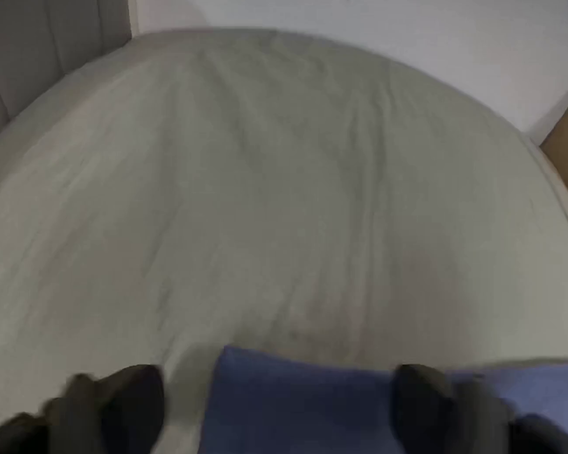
What is the depth value of the point at (x=156, y=356)?
Options: 0.168 meters | 0.094 meters | 0.030 meters | 0.053 meters
Answer: 0.094 meters
What is the depth value of the point at (x=305, y=82)?
Options: 0.074 meters | 0.304 meters | 0.037 meters | 0.150 meters
Answer: 0.304 meters
What is the depth value of the point at (x=253, y=247)?
Options: 0.138 meters | 0.084 meters
Answer: 0.138 meters
What is the depth value of the point at (x=285, y=296)?
Options: 0.206 meters | 0.344 meters | 0.123 meters | 0.074 meters
Answer: 0.123 meters
What is the depth value of the point at (x=383, y=70)?
Options: 2.723 meters | 1.488 meters | 0.814 meters | 0.445 meters
Answer: 0.445 meters
What is the depth value of the point at (x=318, y=392)?
Options: 0.045 meters | 0.095 meters
Answer: 0.095 meters
How far is the point at (x=305, y=82) away from the point at (x=383, y=70)?
Options: 1.004 meters | 0.140 meters | 0.521 meters | 0.271 meters
Answer: 0.271 meters
